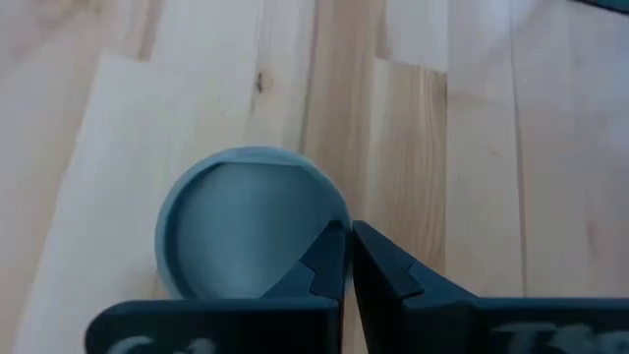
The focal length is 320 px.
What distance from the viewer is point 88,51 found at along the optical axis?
14.3 centimetres

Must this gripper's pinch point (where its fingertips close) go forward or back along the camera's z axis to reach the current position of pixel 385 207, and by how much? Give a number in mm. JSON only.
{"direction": "forward", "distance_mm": 44}

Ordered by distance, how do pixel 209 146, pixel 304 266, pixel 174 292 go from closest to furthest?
pixel 304 266 → pixel 174 292 → pixel 209 146

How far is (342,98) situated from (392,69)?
3.4 cm

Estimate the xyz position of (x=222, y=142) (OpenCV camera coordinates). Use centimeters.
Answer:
(-4.3, -1.8, 14.5)

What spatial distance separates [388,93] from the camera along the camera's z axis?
6.56 inches

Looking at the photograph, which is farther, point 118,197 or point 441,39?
point 441,39

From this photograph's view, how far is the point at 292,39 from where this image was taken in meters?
0.163

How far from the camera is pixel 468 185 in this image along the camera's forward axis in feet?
0.538

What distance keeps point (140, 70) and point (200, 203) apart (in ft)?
0.237

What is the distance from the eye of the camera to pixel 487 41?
18.6cm

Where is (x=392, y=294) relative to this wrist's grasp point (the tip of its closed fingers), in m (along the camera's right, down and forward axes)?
(0.005, 0.004, -0.047)

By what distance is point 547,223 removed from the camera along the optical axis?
6.62 inches

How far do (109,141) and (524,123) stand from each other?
0.212m

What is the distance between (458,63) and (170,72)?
152mm

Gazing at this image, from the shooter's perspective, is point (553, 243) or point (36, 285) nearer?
point (36, 285)

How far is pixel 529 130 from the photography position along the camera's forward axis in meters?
0.178

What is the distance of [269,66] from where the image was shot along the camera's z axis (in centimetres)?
15.7

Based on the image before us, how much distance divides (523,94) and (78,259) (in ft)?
0.776

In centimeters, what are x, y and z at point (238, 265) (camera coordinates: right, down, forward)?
(-3.1, 3.3, 12.5)

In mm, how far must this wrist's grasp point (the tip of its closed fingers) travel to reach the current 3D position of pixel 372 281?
34

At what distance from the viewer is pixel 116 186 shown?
0.133 metres

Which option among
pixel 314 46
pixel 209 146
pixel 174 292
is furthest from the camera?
pixel 314 46

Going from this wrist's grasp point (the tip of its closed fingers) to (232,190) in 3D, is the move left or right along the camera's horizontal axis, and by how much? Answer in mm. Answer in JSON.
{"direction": "left", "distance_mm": 44}

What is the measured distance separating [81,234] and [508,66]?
233 mm

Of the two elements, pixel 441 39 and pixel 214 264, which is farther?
pixel 441 39

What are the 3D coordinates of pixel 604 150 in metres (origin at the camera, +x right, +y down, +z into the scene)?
(0.169, -0.017, 0.185)
